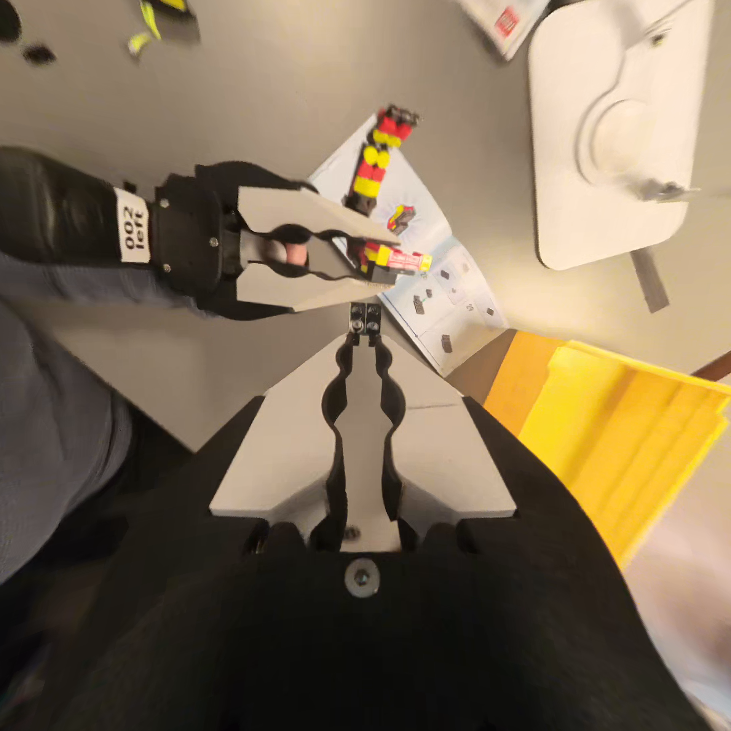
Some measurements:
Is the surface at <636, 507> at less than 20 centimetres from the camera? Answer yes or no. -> No.
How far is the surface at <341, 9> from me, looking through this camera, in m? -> Estimated at 0.259 metres.
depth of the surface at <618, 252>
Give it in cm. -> About 35.2 centimetres.
